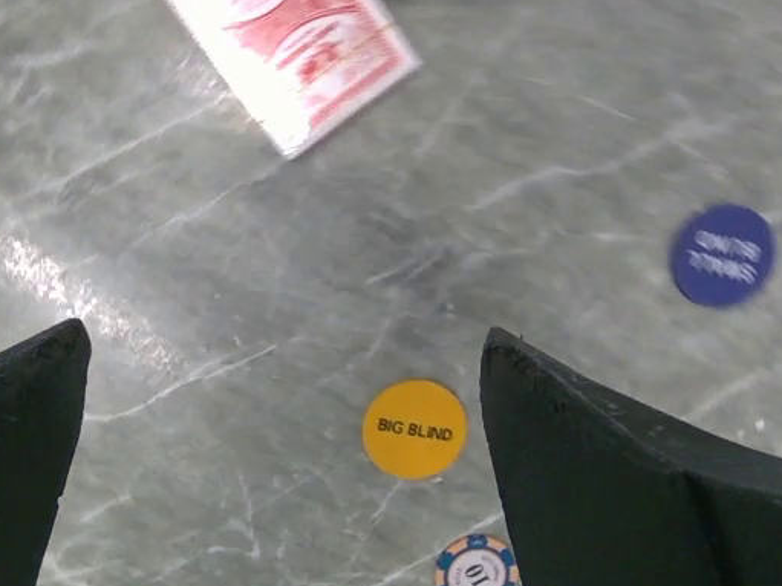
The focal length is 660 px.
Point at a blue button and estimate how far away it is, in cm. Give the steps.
Position in the image: (721, 254)
Endpoints: (669, 255), (775, 255)
Span in the image = 775 − 669 = 106 px
Actual span ≈ 5.0 cm
Distance = focal length × actual span / span in the image = 660 × 5.0 / 106 = 31.1 cm
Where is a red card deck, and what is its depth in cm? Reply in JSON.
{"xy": [282, 19], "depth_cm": 25.9}
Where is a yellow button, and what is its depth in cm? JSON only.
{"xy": [413, 429], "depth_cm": 30.3}
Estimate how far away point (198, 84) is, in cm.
27.9
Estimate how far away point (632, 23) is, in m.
0.282
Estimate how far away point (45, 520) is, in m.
0.124
